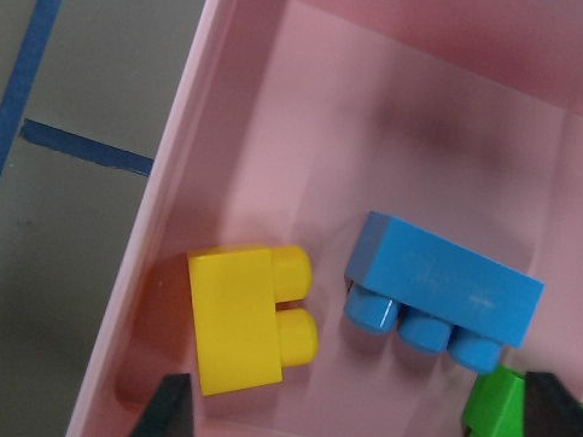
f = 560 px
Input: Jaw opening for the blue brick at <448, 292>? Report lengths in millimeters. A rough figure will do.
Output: Around 57 millimeters, I'd say.
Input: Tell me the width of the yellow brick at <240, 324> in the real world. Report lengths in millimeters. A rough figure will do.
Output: About 57 millimeters across.
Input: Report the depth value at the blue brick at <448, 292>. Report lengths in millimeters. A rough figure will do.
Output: It's roughly 282 millimeters from the lens.
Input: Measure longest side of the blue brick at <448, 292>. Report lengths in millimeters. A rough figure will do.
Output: 100 millimeters.
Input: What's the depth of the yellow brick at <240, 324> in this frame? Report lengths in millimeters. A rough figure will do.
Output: Looks like 257 millimeters.
